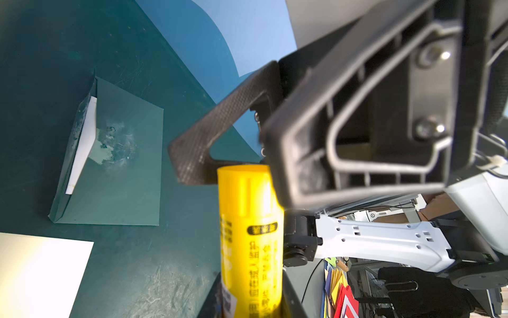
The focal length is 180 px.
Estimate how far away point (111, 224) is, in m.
0.223
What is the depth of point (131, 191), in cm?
25.3
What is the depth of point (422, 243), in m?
0.286
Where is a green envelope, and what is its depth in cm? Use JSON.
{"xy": [115, 195], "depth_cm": 23.7}
